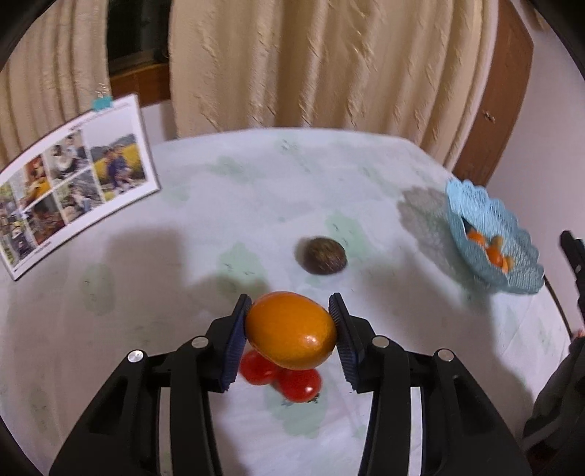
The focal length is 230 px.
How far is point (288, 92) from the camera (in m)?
0.529
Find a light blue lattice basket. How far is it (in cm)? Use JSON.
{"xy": [470, 204], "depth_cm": 28.9}
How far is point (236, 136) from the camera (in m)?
0.350
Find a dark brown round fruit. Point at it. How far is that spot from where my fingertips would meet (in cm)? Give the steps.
Where the fingertips would meet: at (289, 300), depth ≈ 13.1 cm
Dark brown round fruit: at (325, 256), depth ≈ 19.6 cm
Ahead = object depth - fingertip depth = 19.6 - 13.1 = 6.5 cm
Right of the fingertips ≈ 3.2 cm
Down from the fingertips ≈ -2.2 cm
Distance = sqrt(ahead^2 + right^2 + down^2) = sqrt(6.5^2 + 3.2^2 + (-2.2)^2) = 7.6 cm
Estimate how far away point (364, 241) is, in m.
0.240
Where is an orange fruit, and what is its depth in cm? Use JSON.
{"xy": [289, 328], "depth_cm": 8.9}
